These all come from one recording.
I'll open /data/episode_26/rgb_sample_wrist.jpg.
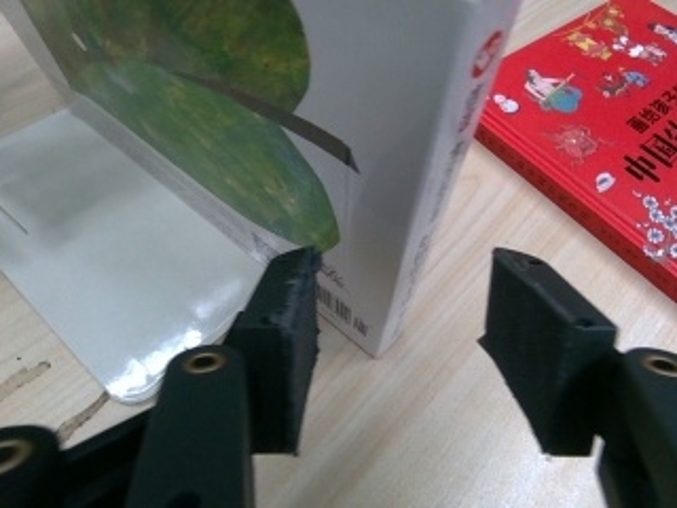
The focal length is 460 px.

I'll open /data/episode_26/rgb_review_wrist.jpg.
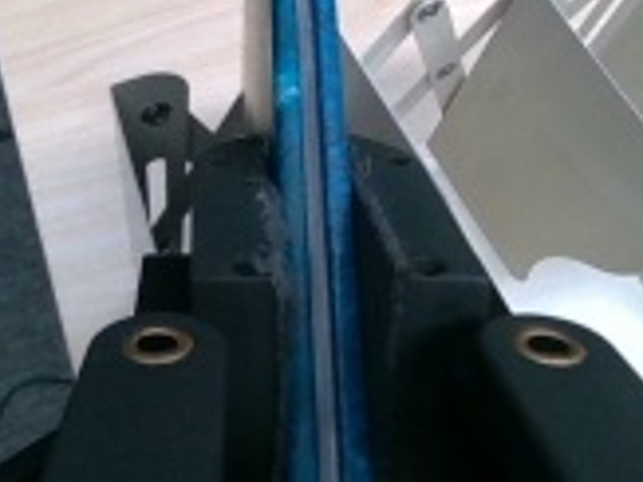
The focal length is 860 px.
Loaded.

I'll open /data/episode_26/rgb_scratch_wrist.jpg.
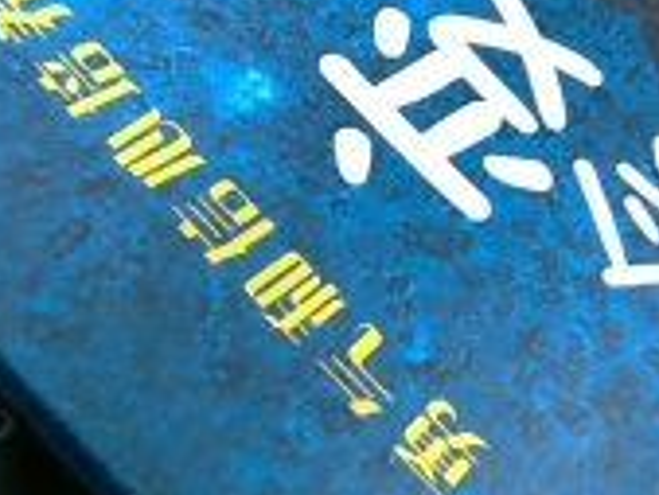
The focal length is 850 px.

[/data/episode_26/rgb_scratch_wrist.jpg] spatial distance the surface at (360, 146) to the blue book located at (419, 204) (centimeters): 0.9
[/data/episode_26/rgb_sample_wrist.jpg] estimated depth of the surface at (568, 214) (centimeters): 19.7
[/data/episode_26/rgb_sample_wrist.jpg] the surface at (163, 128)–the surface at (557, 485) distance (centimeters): 17.2
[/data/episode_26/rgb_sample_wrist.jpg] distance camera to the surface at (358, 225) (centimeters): 11.1
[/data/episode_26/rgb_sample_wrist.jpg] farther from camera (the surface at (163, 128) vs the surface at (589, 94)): surface at (589, 94)
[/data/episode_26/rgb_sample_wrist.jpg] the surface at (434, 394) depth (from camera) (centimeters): 15.5
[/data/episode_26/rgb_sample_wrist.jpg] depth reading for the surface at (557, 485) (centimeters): 14.1
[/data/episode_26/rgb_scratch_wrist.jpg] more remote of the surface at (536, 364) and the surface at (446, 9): surface at (446, 9)
